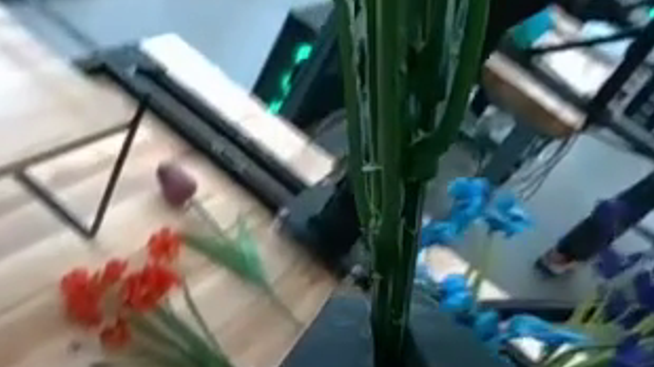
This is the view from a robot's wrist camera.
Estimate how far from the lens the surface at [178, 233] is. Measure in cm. Approximately 71.7 centimetres.
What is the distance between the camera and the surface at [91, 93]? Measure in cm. Approximately 58.4 centimetres.
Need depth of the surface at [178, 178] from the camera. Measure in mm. Approximately 747 millimetres.
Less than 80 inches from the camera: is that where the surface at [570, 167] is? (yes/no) No.
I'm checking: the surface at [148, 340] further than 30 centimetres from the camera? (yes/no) Yes.
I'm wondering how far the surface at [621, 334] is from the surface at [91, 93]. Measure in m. Approximately 0.449 metres.
